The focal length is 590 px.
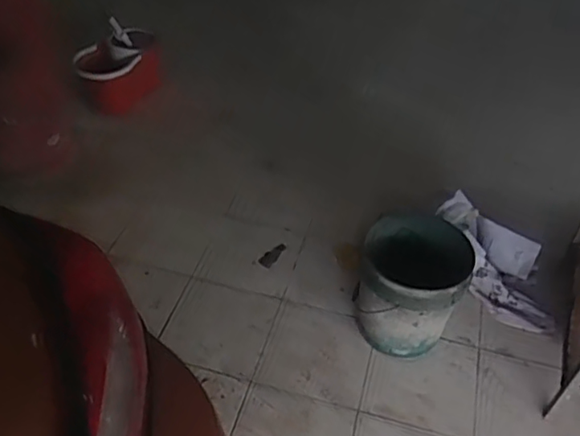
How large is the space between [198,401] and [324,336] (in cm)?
113.4

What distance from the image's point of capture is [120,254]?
2208 millimetres

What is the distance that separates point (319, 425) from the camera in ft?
5.357

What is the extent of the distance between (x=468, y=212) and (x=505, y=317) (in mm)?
409

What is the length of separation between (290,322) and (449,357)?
51.7 centimetres

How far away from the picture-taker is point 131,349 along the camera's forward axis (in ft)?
2.139

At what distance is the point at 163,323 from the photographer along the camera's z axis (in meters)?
1.926

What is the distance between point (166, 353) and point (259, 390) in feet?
3.280

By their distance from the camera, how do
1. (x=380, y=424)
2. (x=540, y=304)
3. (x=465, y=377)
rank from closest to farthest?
(x=380, y=424), (x=465, y=377), (x=540, y=304)

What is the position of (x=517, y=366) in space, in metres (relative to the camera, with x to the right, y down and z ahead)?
(0.732, 0.476, 1.901)

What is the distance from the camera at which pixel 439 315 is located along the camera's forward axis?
166.7 cm

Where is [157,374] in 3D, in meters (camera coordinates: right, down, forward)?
(-0.164, 0.194, 0.733)

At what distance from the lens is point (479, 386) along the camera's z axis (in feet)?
6.002

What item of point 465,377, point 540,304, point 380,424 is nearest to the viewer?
point 380,424

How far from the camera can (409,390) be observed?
174.7 centimetres

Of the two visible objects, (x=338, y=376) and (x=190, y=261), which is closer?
(x=338, y=376)

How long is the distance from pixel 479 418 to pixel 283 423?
1.871ft

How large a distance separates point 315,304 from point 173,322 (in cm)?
47.7

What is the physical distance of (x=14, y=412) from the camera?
511mm

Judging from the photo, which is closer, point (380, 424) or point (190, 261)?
point (380, 424)

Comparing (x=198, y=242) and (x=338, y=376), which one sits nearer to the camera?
(x=338, y=376)

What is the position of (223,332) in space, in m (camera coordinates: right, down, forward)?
(-0.213, 0.367, 1.899)

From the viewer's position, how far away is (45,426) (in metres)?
0.516
